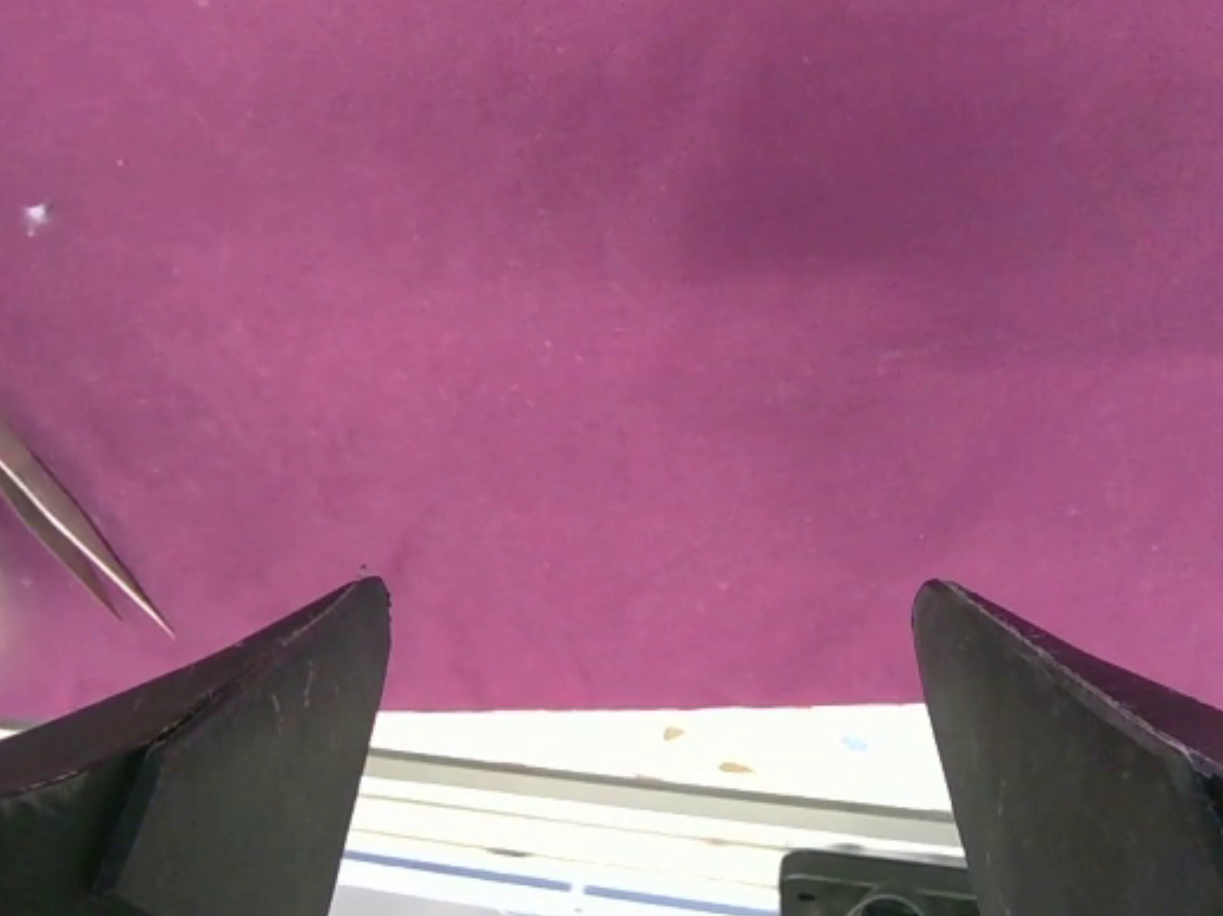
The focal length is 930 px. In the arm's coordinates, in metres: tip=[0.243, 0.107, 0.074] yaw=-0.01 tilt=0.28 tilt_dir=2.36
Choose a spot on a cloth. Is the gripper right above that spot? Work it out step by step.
Cloth: pixel (664, 286)
Going straight down, the gripper lands at: (713, 381)
Gap right in the picture ≈ -0.010 m
Gap up in the picture ≈ 0.022 m
Picture right, in the arm's axes = (cos(yaw), sin(yaw)) = (cos(-0.01), sin(-0.01)) = (1.000, -0.010)
Picture up, in the arm's axes = (-sin(yaw), cos(yaw)) = (0.010, 1.000)
Move = gap right * picture right + gap up * picture up = -0.010 * (1.000, -0.010) + 0.022 * (0.010, 1.000) = (-0.010, 0.022) m
New position = tip + move = (0.243, 0.107) + (-0.010, 0.022) = (0.233, 0.129) m
Distance to move = sqrt((-0.010)^2 + 0.022^2) = 0.024 m
Lined up (within 0.02 m)? 0.024 >= 0.02, so no
